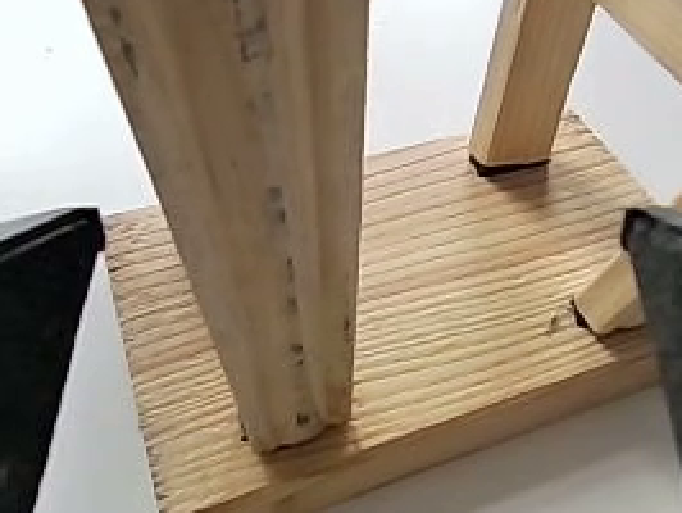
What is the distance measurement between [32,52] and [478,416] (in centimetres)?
30.9

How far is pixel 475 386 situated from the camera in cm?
26.8

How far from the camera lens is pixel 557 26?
269 mm

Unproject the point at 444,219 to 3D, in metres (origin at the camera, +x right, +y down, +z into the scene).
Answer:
(0.042, -0.015, 0.309)

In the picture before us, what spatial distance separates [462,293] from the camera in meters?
0.287

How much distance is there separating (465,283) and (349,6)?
18.7 cm

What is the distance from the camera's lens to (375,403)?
0.265 metres

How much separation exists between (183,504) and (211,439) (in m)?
0.020

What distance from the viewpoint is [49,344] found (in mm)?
93

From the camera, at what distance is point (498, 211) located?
1.024 ft

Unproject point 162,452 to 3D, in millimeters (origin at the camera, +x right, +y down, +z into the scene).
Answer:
(-55, 61, 255)

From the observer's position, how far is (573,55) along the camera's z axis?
0.281 meters

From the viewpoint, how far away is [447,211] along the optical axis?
12.27 inches

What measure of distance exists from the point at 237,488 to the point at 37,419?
0.550 ft

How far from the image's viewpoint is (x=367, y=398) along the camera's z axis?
264 mm

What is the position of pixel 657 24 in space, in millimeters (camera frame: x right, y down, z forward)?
(91, -66, 212)
